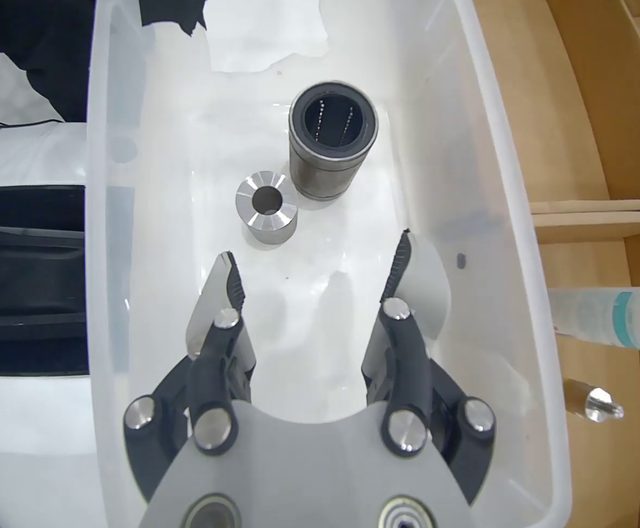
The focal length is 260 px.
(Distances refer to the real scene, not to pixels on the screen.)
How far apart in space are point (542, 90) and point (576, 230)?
17.2 cm

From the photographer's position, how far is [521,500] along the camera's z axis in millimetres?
125

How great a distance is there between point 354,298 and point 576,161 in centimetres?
26.0

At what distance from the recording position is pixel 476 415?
0.222 ft

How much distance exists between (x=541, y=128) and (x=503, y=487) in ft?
0.968

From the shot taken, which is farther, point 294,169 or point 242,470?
point 294,169

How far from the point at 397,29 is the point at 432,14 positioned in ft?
0.075

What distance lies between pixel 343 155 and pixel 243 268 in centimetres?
11.3

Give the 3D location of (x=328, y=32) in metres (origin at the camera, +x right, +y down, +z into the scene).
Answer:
(0.005, -0.148, 0.152)

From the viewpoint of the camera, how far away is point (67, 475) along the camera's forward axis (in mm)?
411

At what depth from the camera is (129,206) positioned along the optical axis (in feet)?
0.413

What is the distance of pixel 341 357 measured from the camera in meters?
0.201

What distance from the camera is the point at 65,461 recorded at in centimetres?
40.9

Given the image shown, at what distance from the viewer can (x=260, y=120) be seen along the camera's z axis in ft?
0.683

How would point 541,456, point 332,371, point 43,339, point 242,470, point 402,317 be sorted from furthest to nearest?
point 43,339 → point 332,371 → point 541,456 → point 402,317 → point 242,470

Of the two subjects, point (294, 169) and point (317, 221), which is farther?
point (317, 221)

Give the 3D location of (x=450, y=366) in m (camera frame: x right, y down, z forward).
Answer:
(0.095, 0.075, 0.189)

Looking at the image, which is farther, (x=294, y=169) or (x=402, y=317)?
(x=294, y=169)

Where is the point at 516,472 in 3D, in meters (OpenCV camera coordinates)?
(0.105, 0.112, 0.131)

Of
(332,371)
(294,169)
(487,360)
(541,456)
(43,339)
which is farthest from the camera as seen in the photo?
(43,339)

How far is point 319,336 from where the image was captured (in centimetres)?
20.0

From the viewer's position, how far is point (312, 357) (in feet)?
0.652

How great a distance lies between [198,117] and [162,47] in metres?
0.060
